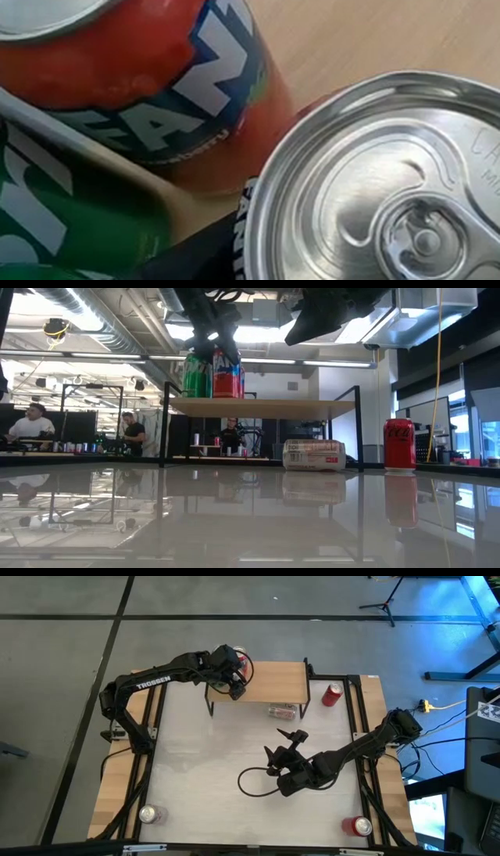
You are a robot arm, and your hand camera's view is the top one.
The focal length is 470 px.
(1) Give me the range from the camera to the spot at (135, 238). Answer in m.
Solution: 0.184m
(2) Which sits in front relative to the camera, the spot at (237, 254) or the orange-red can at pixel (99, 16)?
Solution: the spot at (237, 254)
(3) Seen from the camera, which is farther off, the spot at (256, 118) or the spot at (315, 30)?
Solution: the spot at (315, 30)
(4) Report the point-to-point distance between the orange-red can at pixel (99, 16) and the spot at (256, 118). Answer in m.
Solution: 0.067m
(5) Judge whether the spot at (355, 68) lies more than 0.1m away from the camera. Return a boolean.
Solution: true
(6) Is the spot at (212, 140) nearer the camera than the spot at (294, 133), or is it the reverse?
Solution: the spot at (294, 133)
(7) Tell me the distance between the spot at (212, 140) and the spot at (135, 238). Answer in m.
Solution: 0.058m
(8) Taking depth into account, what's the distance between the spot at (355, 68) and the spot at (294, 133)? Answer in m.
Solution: 0.152m
